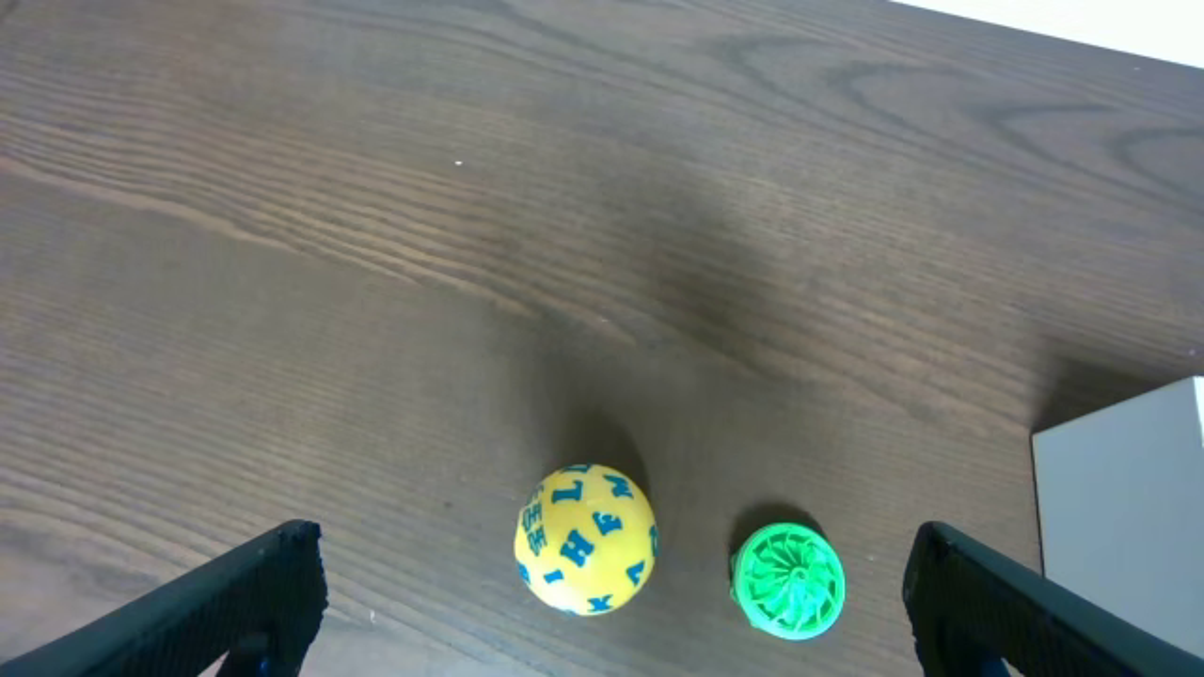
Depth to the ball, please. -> ~254 millimetres
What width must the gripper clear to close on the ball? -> ~62 millimetres
